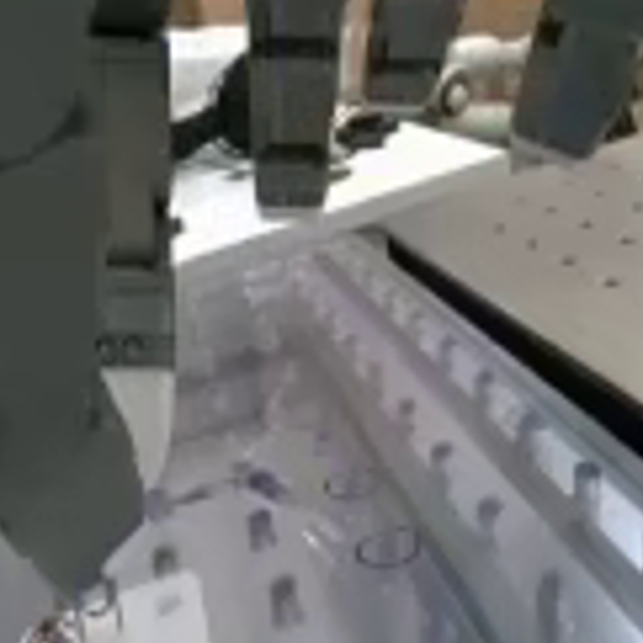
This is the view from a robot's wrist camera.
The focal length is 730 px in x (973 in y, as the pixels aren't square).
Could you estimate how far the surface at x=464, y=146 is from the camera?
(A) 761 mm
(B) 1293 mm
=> (A)
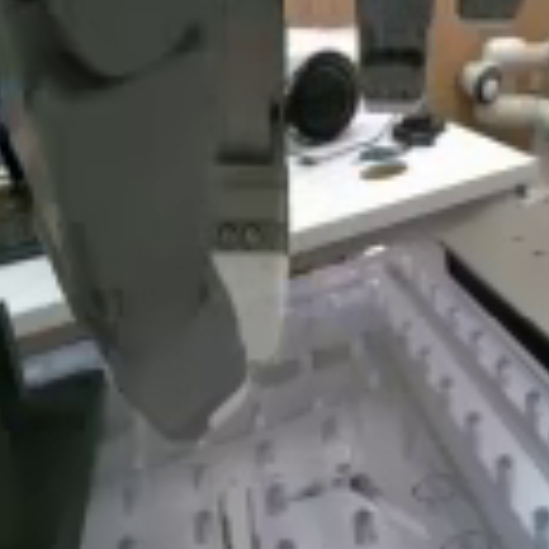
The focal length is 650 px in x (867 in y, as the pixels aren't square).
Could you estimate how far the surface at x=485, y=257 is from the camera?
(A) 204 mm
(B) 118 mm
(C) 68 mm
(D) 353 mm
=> (D)
